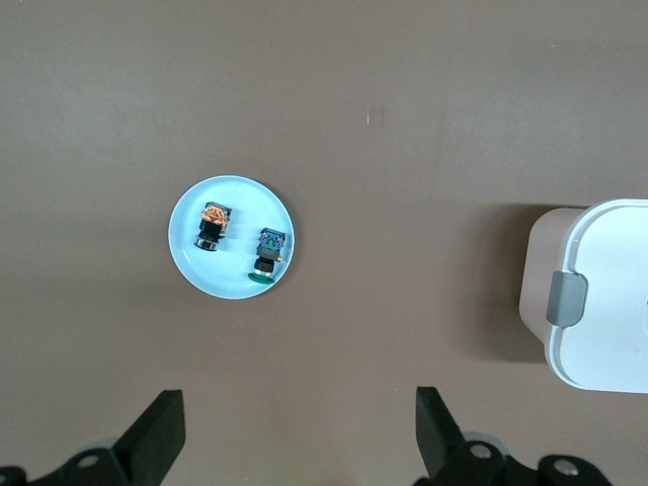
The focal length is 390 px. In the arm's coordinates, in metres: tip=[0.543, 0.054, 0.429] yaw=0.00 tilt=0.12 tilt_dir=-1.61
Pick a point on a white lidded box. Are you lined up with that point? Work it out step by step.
White lidded box: pixel (596, 300)
Spot straight below the gripper: (321, 227)
Offset right in the image ≈ 0.326 m
Offset up in the image ≈ -0.068 m
Image right, in the arm's axes = (cos(yaw), sin(yaw)) = (cos(0.00), sin(0.00)) = (1.000, 0.000)
Image up, in the arm's axes = (-sin(yaw), cos(yaw)) = (0.000, 1.000)
Move = offset right × image right + offset up × image up = 0.326 × (1.000, 0.000) + (-0.068) × (0.000, 1.000) = (0.326, -0.068) m
Goal = tip + move = (0.543, 0.054) + (0.326, -0.068) = (0.869, -0.014) m
Length of the move = √(0.326² + (-0.068)²) = 0.333 m
Lined up (within 0.02 m)? 0.333 ≥ 0.02, so no
